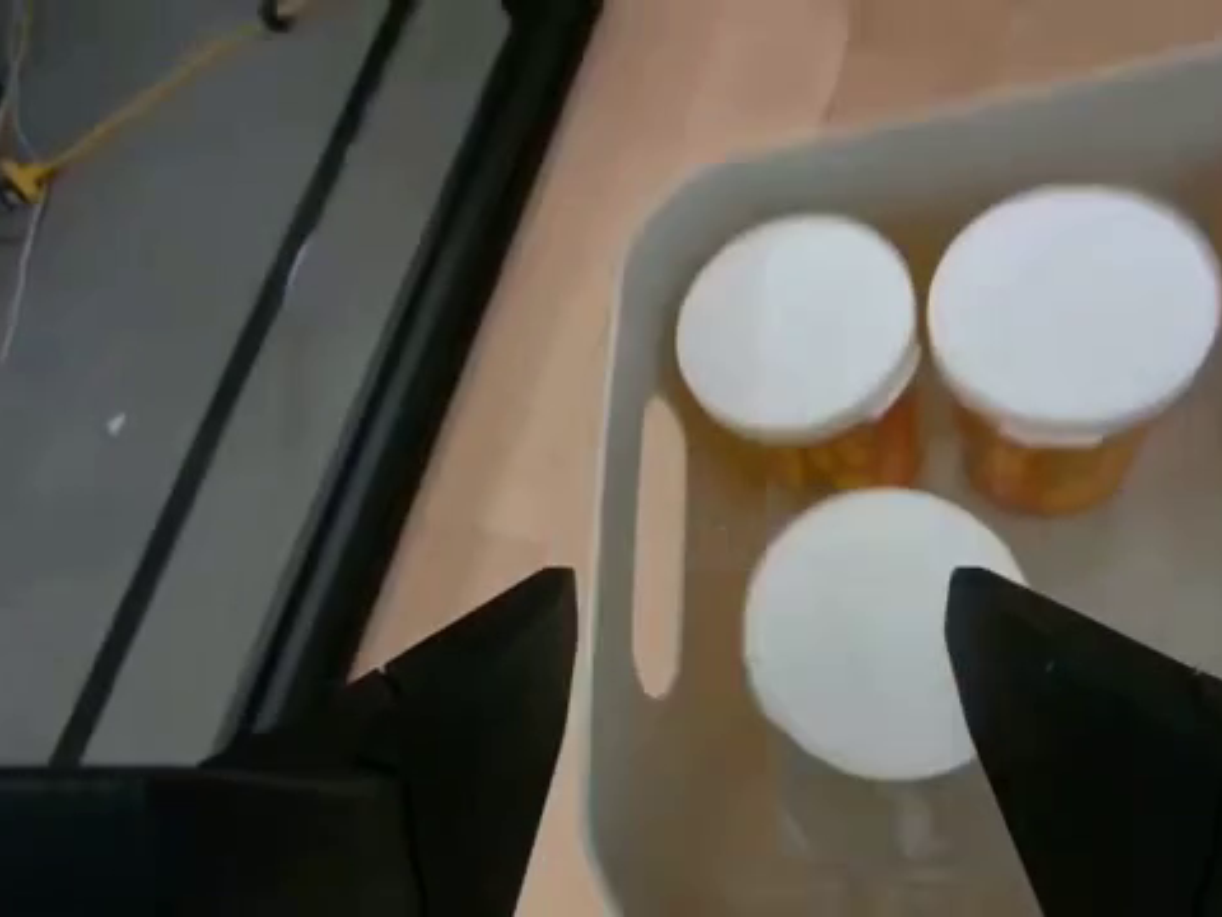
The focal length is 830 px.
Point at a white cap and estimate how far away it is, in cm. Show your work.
Position in the image: (851, 676)
Edge pixels: (836, 767), (910, 492)
Apparent size = √((910 − 836)² + (767 − 492)²) = 285 px
Actual size ≈ 4.5 cm
Distance = focal length × actual size / apparent size = 830 × 4.5 / 285 = 13.1 cm
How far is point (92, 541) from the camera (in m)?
1.272
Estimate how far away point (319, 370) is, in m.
1.228
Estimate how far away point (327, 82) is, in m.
1.509
